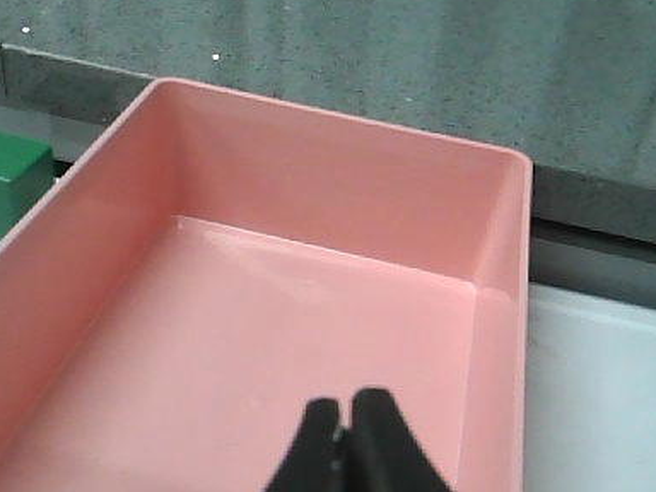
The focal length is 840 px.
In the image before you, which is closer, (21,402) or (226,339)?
(21,402)

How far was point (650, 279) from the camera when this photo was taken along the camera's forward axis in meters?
0.565

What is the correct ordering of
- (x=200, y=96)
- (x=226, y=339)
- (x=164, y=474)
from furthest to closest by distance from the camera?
(x=200, y=96) → (x=226, y=339) → (x=164, y=474)

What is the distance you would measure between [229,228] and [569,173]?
22.7 cm

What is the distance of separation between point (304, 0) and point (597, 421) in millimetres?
410

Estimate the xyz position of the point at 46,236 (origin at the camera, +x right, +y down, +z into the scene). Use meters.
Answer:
(-0.137, -0.005, 0.413)

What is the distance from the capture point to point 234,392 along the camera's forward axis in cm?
45.7

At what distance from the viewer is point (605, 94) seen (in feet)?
2.035

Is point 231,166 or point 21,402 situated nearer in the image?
point 21,402

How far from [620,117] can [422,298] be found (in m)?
0.198

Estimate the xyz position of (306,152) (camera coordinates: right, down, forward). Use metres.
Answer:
(-0.014, -0.059, 0.533)

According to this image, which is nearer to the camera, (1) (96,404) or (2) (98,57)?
(1) (96,404)

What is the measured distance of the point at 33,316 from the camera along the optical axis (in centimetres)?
41.5

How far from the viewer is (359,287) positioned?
0.545 m

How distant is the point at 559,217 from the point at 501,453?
0.757 ft

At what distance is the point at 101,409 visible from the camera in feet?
1.432

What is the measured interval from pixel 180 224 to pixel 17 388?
0.188 meters

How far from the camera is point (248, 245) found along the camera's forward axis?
56.6 centimetres

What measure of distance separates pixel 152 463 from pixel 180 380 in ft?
0.186

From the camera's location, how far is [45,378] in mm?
439

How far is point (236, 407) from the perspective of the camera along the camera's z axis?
0.450 m

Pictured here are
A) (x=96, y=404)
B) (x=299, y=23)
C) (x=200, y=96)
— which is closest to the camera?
(x=96, y=404)

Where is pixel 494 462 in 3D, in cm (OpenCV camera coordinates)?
(7.0, 9.1, 35.6)
